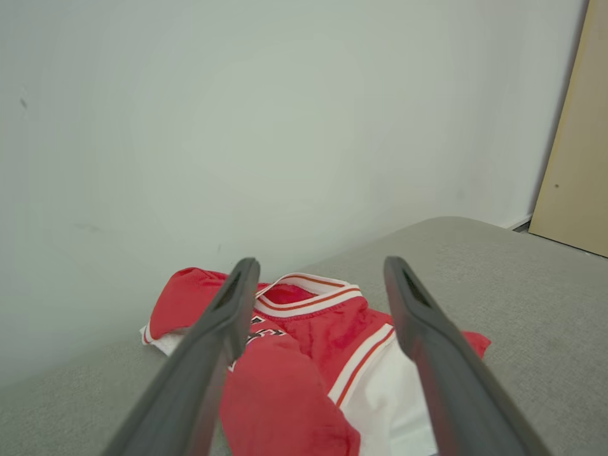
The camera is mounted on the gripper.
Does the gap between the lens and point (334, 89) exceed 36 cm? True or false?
True
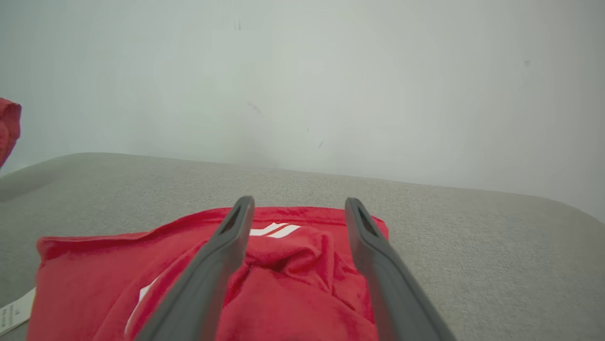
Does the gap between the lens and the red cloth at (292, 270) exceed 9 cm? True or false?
True
